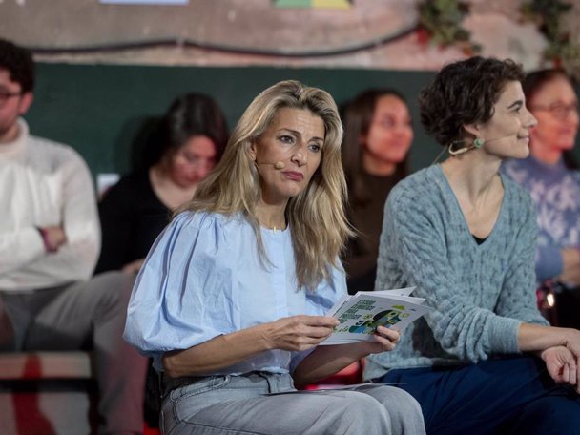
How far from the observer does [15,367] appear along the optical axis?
622cm

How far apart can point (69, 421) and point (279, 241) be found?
2.25m

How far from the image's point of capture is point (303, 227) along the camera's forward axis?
4388 mm

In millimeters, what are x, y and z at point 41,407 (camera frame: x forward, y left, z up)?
(6287, 943, -722)

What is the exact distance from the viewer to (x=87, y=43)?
25.1 feet

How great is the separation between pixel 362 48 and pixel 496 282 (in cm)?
334

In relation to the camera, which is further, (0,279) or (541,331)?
(0,279)

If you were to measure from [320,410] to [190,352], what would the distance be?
0.34 m

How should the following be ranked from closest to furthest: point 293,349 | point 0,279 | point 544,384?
point 293,349
point 544,384
point 0,279

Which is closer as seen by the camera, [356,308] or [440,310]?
[356,308]

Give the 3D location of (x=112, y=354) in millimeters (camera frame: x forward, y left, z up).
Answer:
(6224, 668, -514)

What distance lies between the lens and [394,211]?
189 inches

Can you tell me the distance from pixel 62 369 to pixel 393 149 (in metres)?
2.37

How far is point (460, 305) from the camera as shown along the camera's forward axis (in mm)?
4554

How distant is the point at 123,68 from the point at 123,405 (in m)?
2.10

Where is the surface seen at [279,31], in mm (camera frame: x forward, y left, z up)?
(7932, 53, 889)

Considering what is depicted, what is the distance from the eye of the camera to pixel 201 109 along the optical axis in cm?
768

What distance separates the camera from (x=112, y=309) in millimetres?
6453

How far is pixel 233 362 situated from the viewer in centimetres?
383

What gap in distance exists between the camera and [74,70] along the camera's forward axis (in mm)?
7645

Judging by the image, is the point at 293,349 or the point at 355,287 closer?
the point at 293,349

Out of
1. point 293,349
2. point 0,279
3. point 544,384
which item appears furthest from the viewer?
point 0,279

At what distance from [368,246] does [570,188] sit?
49.4 inches
